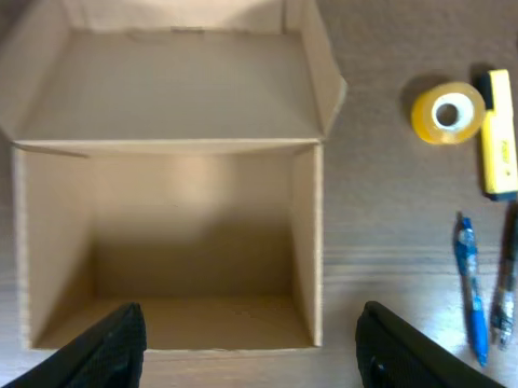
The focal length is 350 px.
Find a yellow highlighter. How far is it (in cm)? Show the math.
Position in the image: (492, 85)
Edge pixels: (493, 70), (502, 199)
Size in the image = √((502 - 493)² + (199 - 70)²) = 129 px
Actual size ≈ 11.6 cm
Depth = focal length · actual size / size in the image = 350 · 11.6 / 129 = 31.5 cm
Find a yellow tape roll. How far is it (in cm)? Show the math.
Position in the image: (447, 116)
Edge pixels: (411, 113), (485, 113)
Size in the image = 485 - 411 = 74 px
Actual size ≈ 6.2 cm
Depth = focal length · actual size / size in the image = 350 · 6.2 / 74 = 29.3 cm
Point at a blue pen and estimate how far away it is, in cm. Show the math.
Position in the image: (466, 247)
Edge pixels: (461, 217), (480, 364)
Size in the image = √((480 - 461)² + (364 - 217)²) = 148 px
Actual size ≈ 14.5 cm
Depth = focal length · actual size / size in the image = 350 · 14.5 / 148 = 34.3 cm
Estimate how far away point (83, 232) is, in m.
0.299
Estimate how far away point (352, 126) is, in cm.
32.1
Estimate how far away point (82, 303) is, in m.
0.296
